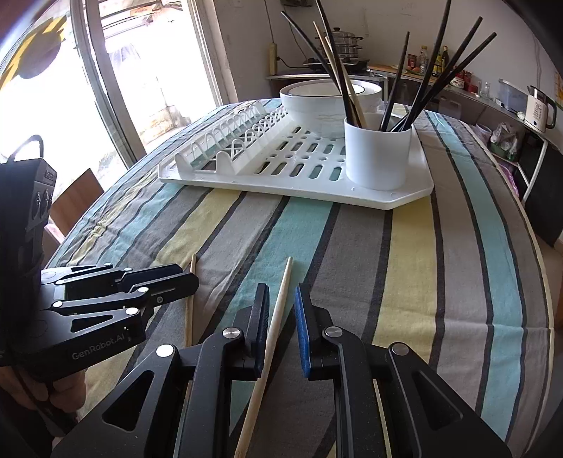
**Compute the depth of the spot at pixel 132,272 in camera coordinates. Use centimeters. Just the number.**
13.8

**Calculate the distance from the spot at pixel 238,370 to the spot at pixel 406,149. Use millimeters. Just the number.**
204

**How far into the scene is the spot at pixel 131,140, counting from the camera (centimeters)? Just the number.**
78.0

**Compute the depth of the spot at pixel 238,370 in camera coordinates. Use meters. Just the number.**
0.063

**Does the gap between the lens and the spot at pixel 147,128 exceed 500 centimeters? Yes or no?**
No.

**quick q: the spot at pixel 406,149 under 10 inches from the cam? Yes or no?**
Yes.

